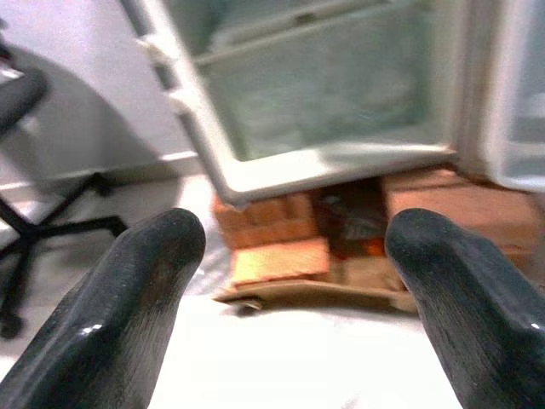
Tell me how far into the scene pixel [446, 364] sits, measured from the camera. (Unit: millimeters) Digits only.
77
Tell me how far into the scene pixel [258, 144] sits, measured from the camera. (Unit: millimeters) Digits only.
676
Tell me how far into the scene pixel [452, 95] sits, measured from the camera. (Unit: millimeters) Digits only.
503
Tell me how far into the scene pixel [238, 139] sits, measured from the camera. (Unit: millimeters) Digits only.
665
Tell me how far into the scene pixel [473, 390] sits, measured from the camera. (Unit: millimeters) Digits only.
67
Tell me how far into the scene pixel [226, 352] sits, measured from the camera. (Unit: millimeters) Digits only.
688
